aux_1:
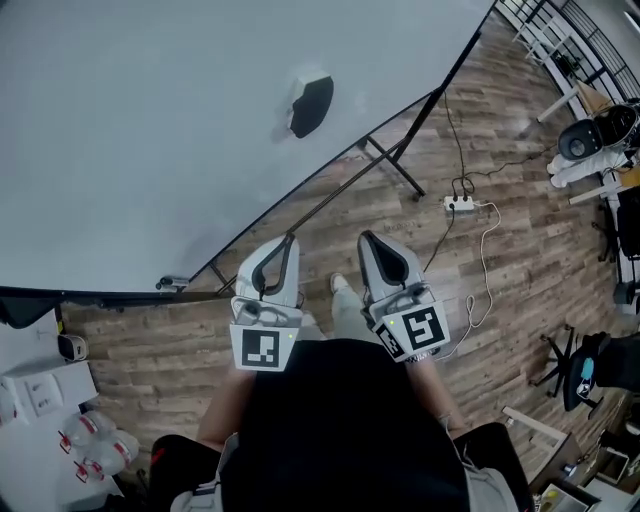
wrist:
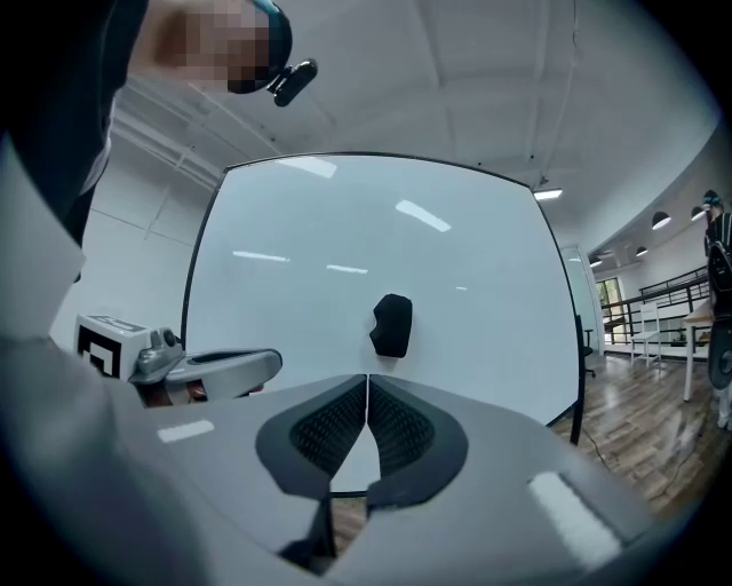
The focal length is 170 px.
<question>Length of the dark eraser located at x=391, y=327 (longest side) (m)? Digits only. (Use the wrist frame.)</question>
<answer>0.119</answer>
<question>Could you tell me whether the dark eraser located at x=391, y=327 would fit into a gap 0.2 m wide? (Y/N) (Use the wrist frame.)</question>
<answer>Y</answer>
